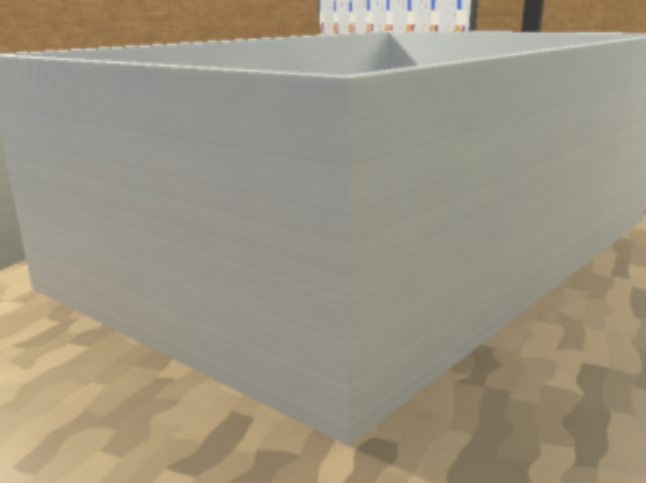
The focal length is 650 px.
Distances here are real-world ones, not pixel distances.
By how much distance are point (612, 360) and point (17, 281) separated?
0.563 metres

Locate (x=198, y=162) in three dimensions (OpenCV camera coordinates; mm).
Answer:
(-80, -50, 420)

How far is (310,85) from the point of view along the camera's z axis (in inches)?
13.52

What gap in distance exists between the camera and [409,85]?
1.210ft

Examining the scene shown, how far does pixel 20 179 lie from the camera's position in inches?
23.36

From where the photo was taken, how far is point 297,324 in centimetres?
39.9

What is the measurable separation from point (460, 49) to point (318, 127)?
64.0 cm

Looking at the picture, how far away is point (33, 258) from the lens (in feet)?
2.042

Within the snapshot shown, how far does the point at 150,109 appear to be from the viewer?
439 mm

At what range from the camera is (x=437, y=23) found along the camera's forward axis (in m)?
1.193

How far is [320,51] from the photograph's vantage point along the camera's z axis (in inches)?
34.82

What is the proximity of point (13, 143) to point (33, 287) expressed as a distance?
0.478 feet

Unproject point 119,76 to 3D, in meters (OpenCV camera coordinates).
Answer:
(-0.139, -0.112, 0.452)

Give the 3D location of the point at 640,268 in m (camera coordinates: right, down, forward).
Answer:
(0.327, 0.028, 0.675)

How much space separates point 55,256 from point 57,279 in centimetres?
2.4

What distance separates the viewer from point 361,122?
13.45 inches

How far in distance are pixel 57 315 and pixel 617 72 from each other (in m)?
0.567
